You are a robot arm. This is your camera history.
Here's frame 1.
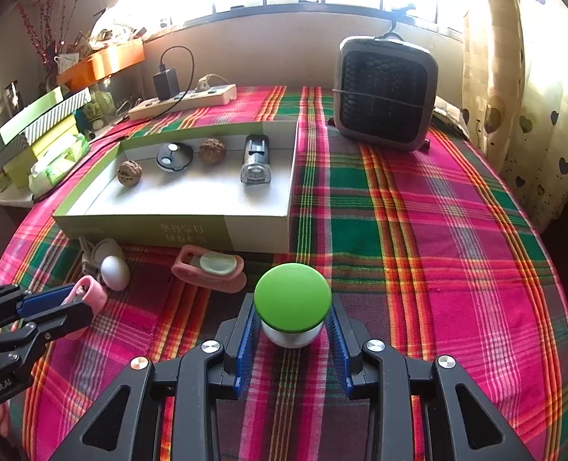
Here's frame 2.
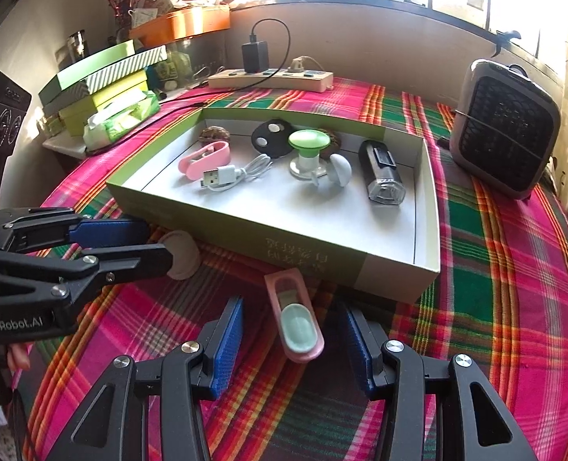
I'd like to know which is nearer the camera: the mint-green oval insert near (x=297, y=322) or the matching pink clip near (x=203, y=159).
The mint-green oval insert is the nearer one.
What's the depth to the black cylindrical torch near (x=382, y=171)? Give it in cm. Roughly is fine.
I'd estimate 17 centimeters.
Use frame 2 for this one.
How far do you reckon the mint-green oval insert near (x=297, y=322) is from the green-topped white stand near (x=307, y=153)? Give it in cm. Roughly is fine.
About 13 centimeters.
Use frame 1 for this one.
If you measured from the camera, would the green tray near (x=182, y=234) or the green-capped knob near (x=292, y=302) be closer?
That would be the green-capped knob.
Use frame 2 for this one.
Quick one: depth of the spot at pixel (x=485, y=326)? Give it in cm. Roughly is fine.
10 centimeters or so.
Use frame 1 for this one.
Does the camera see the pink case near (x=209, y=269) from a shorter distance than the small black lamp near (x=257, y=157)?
Yes.
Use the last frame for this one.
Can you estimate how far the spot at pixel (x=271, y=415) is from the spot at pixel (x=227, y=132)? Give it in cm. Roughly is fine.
About 23 centimeters.
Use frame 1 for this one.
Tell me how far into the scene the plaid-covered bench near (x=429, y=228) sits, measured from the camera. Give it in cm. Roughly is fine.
The plaid-covered bench near (x=429, y=228) sits about 17 centimeters away.
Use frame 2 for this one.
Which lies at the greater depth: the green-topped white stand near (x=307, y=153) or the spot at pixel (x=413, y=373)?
It's the green-topped white stand near (x=307, y=153).
